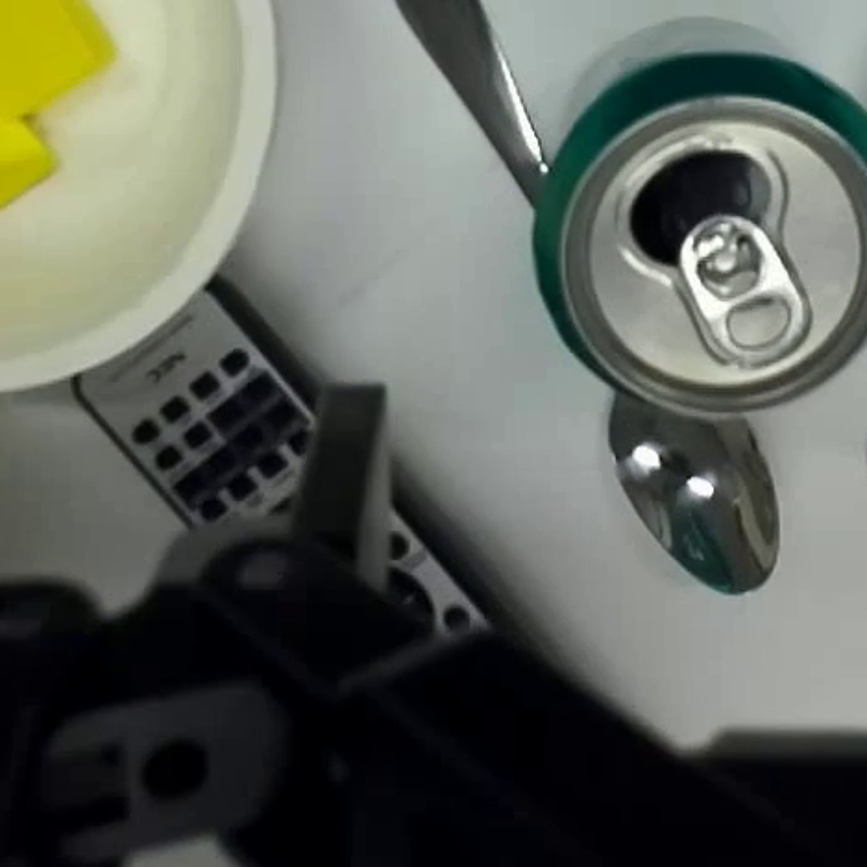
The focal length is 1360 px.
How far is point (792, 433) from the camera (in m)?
0.344
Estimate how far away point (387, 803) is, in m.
0.094
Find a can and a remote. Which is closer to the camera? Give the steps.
Can: pixel (727, 248), depth ≈ 24.0 cm
Remote: pixel (200, 402), depth ≈ 34.1 cm
Comparison: 24.0 < 34.1
Closer: can
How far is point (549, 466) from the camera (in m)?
0.353
